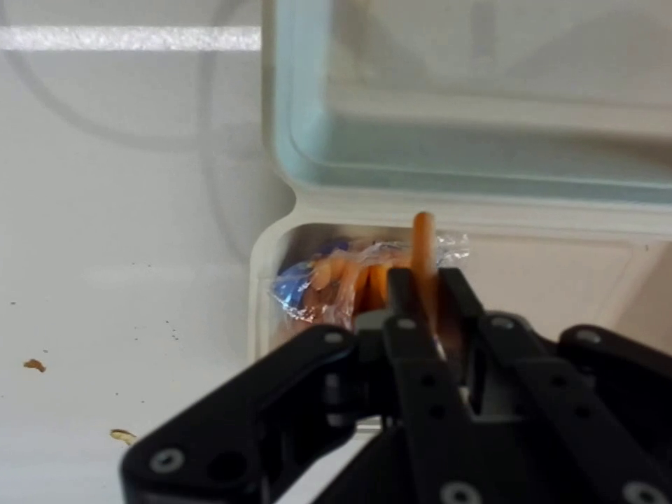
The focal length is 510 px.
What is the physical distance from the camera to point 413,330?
0.414 feet

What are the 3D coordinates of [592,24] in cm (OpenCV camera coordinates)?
(9.8, -8.7, 19.7)

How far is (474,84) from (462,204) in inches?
1.96

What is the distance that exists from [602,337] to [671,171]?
0.14 m

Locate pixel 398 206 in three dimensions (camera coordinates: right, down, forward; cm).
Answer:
(2.5, -1.8, 20.4)

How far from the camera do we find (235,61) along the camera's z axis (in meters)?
0.20

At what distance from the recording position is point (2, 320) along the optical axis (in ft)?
0.96

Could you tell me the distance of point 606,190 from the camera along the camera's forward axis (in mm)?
209

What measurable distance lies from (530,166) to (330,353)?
139 mm

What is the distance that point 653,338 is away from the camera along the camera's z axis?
11.56 inches

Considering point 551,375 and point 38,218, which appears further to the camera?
point 38,218

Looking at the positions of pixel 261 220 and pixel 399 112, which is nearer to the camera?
pixel 399 112

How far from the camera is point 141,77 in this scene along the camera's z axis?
207 mm

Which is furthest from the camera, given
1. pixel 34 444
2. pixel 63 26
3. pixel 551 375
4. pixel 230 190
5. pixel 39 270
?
pixel 34 444

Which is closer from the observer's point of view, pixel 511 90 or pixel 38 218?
pixel 511 90

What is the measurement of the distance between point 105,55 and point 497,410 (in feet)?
0.63

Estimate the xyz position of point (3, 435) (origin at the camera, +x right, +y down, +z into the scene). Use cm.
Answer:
(-24.1, 13.2, 36.8)

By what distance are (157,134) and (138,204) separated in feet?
0.13

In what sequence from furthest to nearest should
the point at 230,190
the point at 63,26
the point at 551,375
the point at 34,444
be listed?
1. the point at 34,444
2. the point at 230,190
3. the point at 63,26
4. the point at 551,375

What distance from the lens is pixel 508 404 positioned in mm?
106

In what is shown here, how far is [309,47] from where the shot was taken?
0.19 m

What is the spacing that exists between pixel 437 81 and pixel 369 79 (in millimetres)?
28

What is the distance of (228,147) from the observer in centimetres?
22.9
